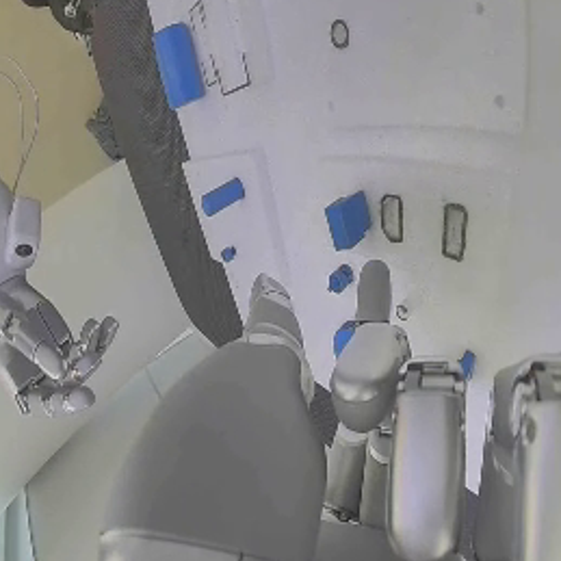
Any idea how far the spot at pixel (133, 63) is from the spot at pixel (68, 271) (centimeters)? Reply in plain English. Answer: Somewhere around 115.2 centimeters.
What is the range offset of the spot at pixel (139, 111) behind the spot at pixel (525, 239) (centimeters)? Reply in plain English. Answer: I'd say 31.4 centimeters.
Where along the depth axis is the spot at pixel (525, 321), counting from the camera (centimeters)? Reply in plain English. Answer: 11.9 centimeters, roughly.
